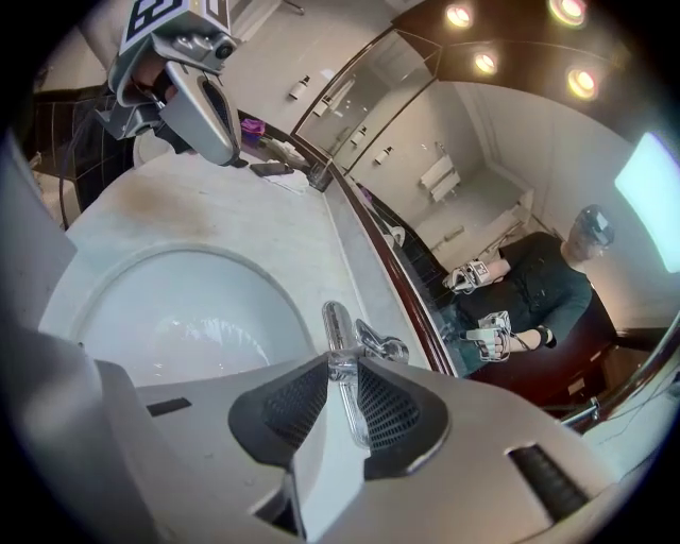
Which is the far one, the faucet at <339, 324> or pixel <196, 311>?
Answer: the faucet at <339, 324>
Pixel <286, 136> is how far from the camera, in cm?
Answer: 83.5 cm
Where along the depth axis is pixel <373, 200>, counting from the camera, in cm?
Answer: 141.2 cm
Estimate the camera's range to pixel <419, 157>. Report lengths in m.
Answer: 1.126 m
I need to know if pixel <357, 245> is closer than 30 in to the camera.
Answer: yes
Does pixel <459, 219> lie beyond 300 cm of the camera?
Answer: no
